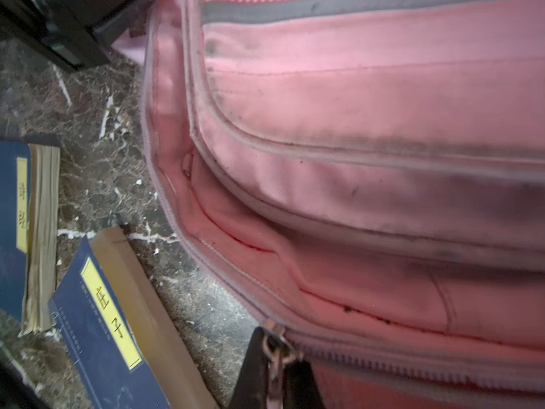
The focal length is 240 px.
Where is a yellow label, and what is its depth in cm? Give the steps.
Position in the image: (90, 275)
Endpoints: (85, 265), (136, 365)
Apparent size = √((136 - 85)² + (365 - 265)²) = 112 px
Physical size ≈ 9.2 cm
Depth = focal length × physical size / apparent size = 240 × 9.2 / 112 = 19.7 cm
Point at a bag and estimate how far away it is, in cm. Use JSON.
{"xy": [460, 73], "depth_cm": 8.1}
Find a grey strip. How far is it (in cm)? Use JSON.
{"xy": [315, 7], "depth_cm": 9.2}
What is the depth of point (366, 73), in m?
0.089
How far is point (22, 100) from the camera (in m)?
0.280
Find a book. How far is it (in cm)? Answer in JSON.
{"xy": [129, 353], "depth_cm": 20.2}
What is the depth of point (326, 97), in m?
0.095
